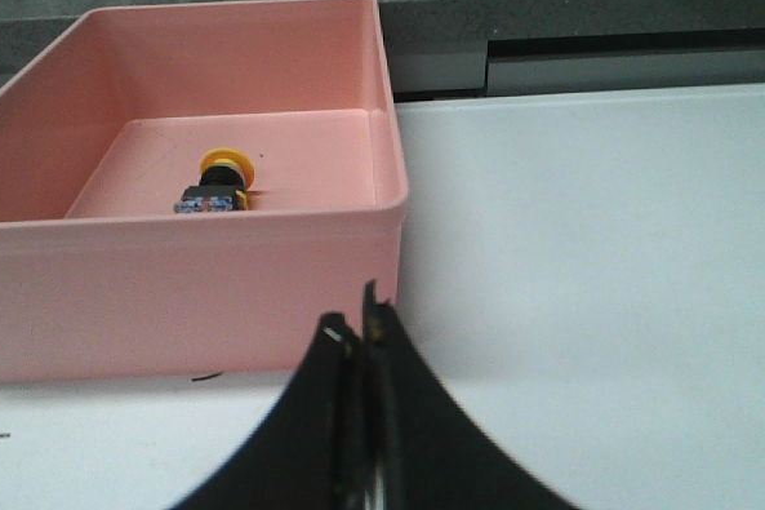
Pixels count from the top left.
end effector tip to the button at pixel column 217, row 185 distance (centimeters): 31
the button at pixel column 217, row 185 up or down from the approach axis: down
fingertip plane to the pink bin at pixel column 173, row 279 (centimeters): 15
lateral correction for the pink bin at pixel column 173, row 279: left
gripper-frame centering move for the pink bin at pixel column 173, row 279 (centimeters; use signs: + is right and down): (-8, 7)
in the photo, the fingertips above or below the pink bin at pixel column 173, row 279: below
